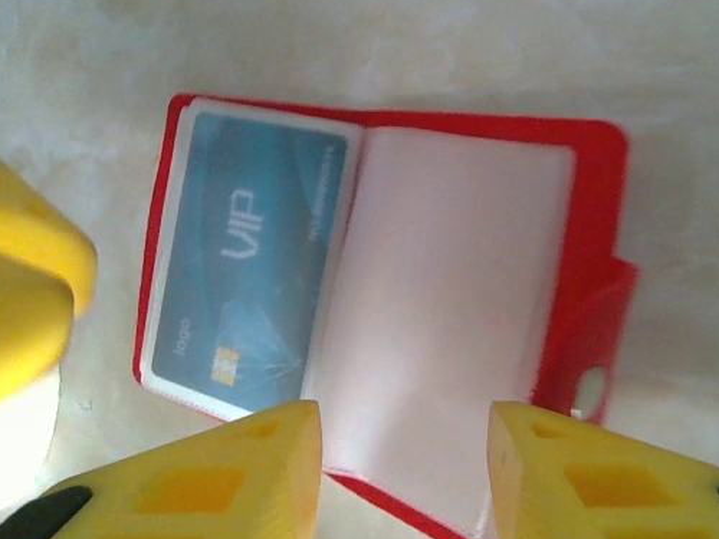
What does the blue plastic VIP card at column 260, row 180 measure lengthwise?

9.5 cm

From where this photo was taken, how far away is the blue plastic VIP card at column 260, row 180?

17.0 cm

